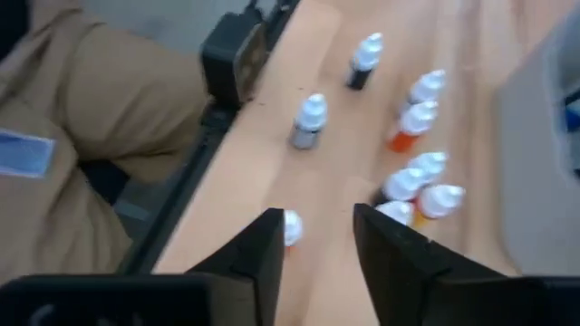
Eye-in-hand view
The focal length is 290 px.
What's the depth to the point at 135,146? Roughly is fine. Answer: About 52 cm from the camera.
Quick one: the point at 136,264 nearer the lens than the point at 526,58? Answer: yes
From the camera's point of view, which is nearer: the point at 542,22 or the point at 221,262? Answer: Looks like the point at 221,262.
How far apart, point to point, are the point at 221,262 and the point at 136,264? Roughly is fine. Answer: Best guess: 13 cm.
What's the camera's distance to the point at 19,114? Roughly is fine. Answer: 43 cm, roughly.
